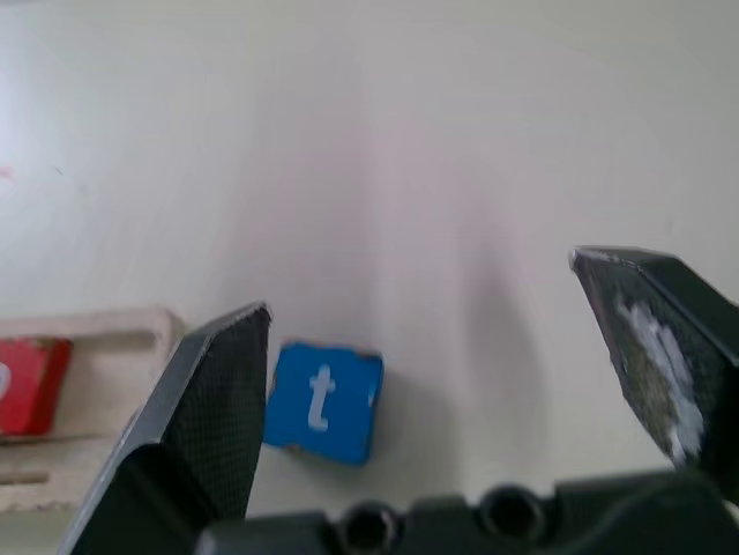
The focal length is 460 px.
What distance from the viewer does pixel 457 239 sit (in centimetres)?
16.0

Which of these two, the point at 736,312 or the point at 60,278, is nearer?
the point at 736,312

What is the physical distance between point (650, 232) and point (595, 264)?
0.09m

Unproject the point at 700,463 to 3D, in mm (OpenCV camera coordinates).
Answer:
(48, 27, 65)

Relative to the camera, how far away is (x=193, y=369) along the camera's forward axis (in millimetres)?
70

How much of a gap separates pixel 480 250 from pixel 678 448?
96mm

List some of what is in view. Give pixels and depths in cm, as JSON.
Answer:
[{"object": "loose blue tile", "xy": [322, 400], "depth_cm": 12.8}]

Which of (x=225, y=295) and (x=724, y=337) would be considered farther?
(x=225, y=295)

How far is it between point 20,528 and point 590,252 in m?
0.15

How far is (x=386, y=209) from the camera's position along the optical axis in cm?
16.5

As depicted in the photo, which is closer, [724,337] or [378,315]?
[724,337]

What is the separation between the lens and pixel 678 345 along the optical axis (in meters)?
0.07

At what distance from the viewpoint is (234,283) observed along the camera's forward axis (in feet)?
0.49

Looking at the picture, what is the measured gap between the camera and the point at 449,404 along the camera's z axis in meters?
0.13

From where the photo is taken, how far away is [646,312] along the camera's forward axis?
0.242 ft

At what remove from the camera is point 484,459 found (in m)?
0.13

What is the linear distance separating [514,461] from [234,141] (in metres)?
0.15

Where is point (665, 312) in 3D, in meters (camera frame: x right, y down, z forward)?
(0.046, 0.005, 0.069)
